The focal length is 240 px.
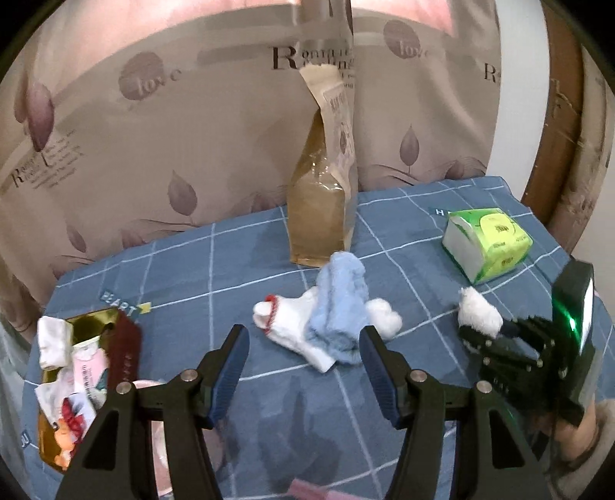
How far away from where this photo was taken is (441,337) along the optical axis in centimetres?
22.7

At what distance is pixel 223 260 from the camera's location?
0.34 meters

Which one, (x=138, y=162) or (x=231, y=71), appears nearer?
(x=231, y=71)

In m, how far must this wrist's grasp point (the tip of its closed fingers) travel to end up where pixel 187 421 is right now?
0.09

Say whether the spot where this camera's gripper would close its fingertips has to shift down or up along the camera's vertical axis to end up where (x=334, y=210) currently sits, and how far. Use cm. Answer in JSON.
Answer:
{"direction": "up", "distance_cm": 9.5}

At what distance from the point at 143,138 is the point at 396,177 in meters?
0.49

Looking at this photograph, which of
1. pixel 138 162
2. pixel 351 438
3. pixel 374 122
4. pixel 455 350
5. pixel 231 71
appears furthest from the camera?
pixel 374 122

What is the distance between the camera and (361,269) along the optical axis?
24.9 cm

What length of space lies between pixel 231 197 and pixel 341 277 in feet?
0.91

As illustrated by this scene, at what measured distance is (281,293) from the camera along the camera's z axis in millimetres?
292

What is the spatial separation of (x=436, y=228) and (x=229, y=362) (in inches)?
15.18

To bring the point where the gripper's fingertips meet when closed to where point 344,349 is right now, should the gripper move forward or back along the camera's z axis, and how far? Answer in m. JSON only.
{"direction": "forward", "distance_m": 0.075}

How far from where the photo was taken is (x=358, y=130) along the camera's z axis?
36.0 centimetres

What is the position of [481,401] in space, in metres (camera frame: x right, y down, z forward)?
(0.060, 0.046, 0.052)

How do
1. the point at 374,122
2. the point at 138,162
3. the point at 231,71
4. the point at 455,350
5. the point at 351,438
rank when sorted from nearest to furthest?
1. the point at 351,438
2. the point at 455,350
3. the point at 231,71
4. the point at 138,162
5. the point at 374,122

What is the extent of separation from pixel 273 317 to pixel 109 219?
0.39 meters

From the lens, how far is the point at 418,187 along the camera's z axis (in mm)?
453

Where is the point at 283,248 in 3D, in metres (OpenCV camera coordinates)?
(-0.031, -0.024, 0.348)

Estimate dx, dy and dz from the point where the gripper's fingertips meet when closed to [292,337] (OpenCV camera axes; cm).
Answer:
(-1.0, 3.1, 8.0)

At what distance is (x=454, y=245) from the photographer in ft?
0.96

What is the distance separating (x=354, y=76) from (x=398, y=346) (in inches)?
14.62

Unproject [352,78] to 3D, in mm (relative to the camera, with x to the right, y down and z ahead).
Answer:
(73, -278, 266)

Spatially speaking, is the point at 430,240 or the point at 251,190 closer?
the point at 430,240

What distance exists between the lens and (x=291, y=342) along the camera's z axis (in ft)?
0.70

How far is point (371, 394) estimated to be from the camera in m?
0.20

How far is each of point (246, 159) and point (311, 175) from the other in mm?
181

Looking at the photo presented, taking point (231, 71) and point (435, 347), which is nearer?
point (435, 347)
